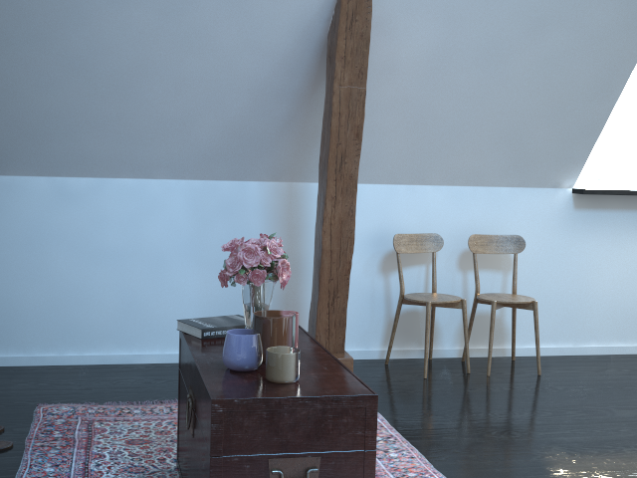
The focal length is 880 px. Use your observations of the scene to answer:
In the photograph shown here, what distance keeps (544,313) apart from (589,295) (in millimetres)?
292

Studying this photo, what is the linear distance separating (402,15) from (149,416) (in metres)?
2.08

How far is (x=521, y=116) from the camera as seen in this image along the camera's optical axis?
15.0 ft

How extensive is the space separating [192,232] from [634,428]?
227 cm

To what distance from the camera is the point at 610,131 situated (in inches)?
803

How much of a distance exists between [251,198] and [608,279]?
6.99ft

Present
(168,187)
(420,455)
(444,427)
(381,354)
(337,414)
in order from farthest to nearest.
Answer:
(381,354) → (168,187) → (444,427) → (420,455) → (337,414)

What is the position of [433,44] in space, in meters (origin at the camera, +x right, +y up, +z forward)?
(0.54, 0.92, 4.14)

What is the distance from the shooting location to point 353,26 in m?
3.87

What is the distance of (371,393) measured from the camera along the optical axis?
227 cm

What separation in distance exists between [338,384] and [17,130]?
8.11 ft

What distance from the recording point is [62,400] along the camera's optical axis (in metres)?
3.81

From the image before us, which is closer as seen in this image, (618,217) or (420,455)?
(420,455)

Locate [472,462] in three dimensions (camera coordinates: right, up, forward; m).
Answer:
(0.55, -0.81, 3.24)

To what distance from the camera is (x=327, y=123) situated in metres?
4.00

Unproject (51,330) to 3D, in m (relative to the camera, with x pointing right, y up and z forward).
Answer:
(-1.35, -0.46, 4.42)

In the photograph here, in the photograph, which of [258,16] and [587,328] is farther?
[587,328]

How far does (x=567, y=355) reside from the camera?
511 cm

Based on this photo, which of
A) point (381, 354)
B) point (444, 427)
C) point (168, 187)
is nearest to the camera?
point (444, 427)

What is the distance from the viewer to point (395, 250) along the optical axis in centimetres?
462

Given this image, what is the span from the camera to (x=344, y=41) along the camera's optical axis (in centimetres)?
388

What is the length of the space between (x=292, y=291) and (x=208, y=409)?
2.49 metres

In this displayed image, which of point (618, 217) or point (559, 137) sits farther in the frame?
point (618, 217)
